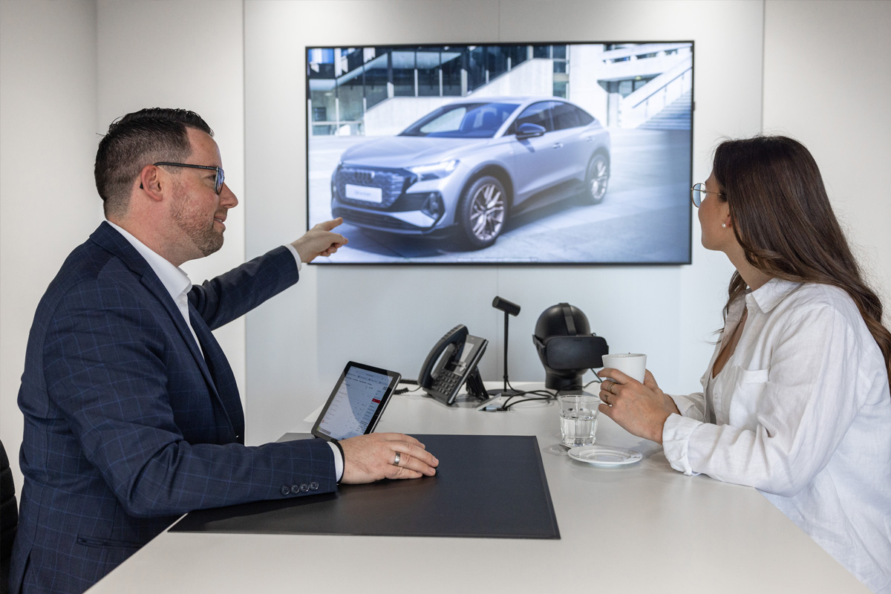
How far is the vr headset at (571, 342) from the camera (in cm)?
224.8
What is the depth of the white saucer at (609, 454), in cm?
146.9
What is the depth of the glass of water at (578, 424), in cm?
157.9
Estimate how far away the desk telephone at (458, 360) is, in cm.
227.7
